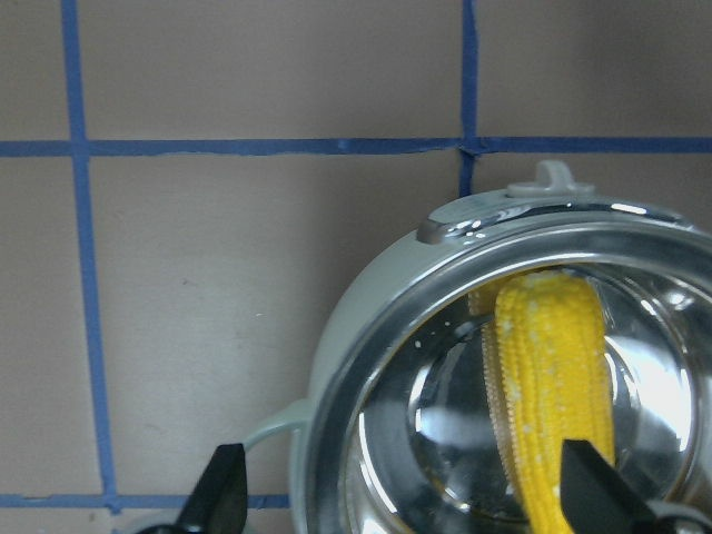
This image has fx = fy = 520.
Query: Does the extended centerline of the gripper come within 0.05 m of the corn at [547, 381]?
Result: nope
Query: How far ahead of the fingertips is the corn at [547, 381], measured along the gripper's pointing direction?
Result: Along the tool axis, the corn at [547, 381] sits beyond the tool tip by 0.083 m.
